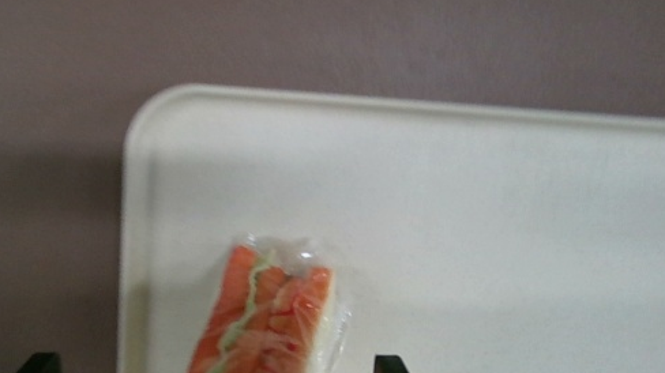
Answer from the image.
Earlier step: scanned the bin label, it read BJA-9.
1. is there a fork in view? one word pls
No
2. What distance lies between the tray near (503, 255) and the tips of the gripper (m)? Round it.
approx. 0.17 m
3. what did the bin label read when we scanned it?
The bin label read BJA-9.
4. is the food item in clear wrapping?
Yes, clear plastic wrap.
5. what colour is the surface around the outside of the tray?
It's a dull brown.
